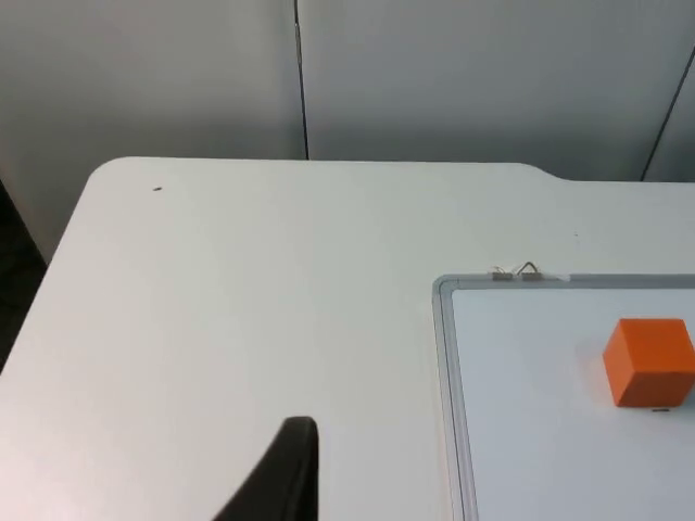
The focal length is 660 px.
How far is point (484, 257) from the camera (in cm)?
64.8
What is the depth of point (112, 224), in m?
0.69
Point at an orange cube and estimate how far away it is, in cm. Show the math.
Location: (647, 355)
Opposite edges: (648, 319), (648, 406)
Span in the image = 406 - 319 = 87 px
Physical span ≈ 6.8 cm
Distance from the camera = focal length · physical span / span in the image = 660 · 6.8 / 87 = 51.6 cm
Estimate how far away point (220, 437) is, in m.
0.52
